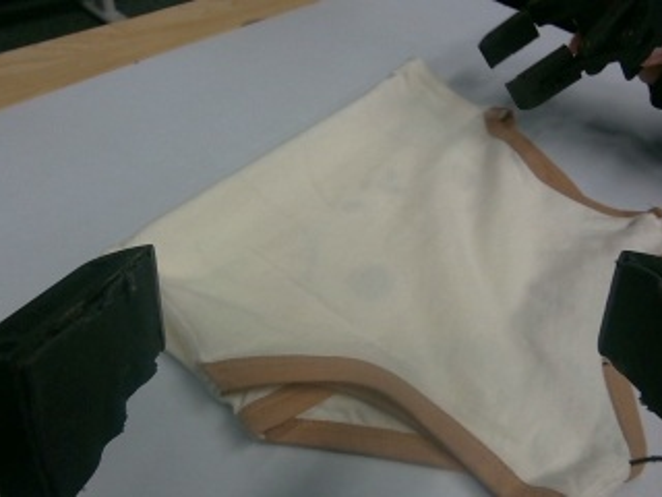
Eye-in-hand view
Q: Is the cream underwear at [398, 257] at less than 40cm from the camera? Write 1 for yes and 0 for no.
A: 1
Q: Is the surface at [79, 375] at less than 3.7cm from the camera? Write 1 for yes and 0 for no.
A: 0
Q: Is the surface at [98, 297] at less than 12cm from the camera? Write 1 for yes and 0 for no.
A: 1
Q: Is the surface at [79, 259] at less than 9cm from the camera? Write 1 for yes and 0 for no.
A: 0
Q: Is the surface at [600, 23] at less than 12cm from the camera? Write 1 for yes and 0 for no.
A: 0
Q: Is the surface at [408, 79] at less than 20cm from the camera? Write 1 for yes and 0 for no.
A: 0
